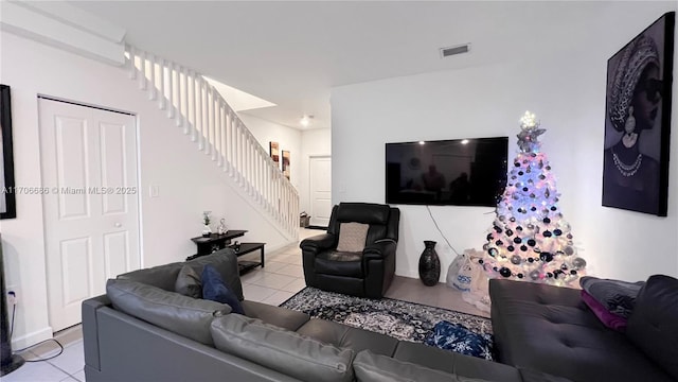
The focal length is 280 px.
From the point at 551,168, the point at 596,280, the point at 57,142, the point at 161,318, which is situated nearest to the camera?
the point at 161,318

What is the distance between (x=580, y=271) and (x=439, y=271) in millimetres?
1283

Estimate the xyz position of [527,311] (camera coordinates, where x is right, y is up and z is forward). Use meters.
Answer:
(1.11, -0.71, 1.64)

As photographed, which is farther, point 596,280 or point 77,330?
point 77,330

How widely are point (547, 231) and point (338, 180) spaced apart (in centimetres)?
244

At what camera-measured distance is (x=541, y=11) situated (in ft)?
7.17

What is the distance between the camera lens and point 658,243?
1674mm

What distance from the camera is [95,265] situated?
2.54 metres

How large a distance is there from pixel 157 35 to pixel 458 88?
10.4ft

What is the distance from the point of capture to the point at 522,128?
9.04 feet

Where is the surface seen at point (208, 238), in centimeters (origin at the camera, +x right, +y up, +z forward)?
(-163, -59, 344)

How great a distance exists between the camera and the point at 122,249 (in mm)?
2736

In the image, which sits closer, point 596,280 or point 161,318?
point 161,318

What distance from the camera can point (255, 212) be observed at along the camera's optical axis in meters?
4.48

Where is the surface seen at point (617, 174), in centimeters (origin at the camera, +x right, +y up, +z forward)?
(204, 12, 203)

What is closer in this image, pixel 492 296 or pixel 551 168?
pixel 492 296

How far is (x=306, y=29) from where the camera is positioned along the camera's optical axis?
2391mm

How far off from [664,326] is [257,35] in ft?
10.5

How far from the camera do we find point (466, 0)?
2.03 metres

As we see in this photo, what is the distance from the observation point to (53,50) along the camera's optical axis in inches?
86.0

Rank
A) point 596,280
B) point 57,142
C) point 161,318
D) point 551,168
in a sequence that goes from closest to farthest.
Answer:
point 161,318 < point 596,280 < point 57,142 < point 551,168

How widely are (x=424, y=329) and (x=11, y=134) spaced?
3.45 metres

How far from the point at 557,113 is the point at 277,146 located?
5.02 meters
